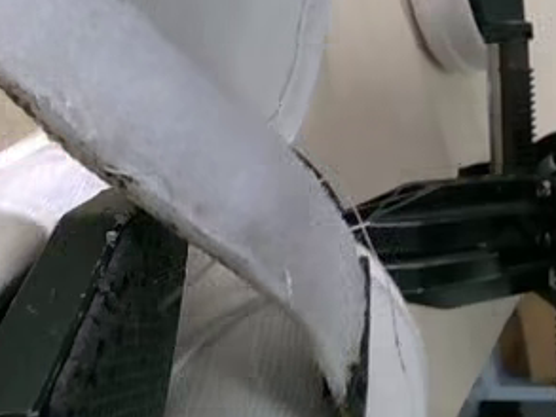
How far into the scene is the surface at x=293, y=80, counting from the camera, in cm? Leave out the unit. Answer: 11.3
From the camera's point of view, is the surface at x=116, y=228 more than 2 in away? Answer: Yep
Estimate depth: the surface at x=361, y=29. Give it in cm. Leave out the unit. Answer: 25.6
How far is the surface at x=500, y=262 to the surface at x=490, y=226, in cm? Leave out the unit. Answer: 1.0
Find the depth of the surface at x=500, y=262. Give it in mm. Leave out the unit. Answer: 184
